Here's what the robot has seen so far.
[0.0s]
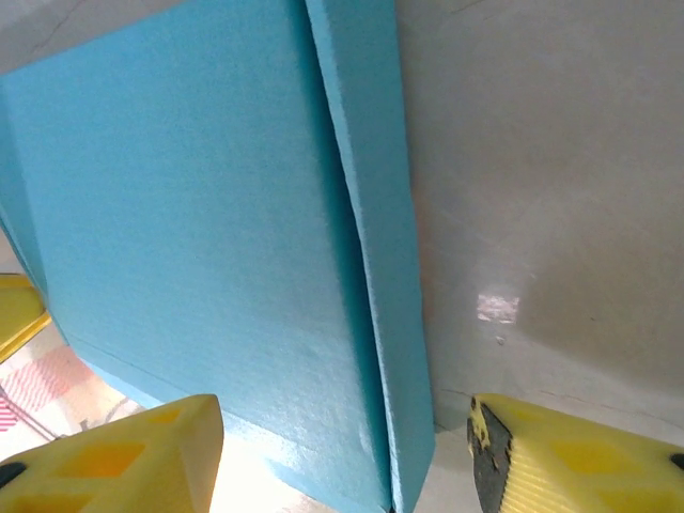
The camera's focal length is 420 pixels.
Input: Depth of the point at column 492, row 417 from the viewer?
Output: Around 8.0 centimetres
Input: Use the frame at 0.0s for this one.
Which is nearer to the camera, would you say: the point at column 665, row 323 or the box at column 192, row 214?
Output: The point at column 665, row 323
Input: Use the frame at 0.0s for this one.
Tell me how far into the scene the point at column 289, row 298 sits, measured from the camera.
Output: Around 11.5 centimetres
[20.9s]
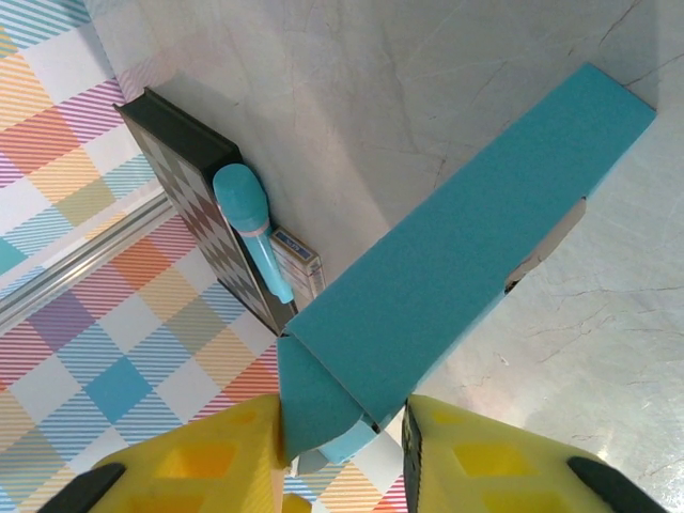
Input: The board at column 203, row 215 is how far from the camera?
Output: Around 49.0 centimetres
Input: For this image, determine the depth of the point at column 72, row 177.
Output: Around 66.9 centimetres
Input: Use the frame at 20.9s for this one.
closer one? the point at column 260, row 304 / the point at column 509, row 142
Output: The point at column 509, row 142
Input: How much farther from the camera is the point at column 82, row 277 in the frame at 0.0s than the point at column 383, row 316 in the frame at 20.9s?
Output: 10.0 centimetres
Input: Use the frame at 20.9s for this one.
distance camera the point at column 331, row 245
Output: Around 38.3 centimetres
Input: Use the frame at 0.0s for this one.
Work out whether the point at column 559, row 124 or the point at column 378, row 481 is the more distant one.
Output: The point at column 378, row 481
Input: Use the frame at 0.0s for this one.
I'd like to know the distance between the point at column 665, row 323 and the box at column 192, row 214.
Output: Around 12.0 centimetres
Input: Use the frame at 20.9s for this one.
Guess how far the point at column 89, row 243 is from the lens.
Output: Around 82.2 centimetres
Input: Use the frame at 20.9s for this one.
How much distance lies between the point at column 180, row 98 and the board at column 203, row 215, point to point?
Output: Around 13.0 centimetres
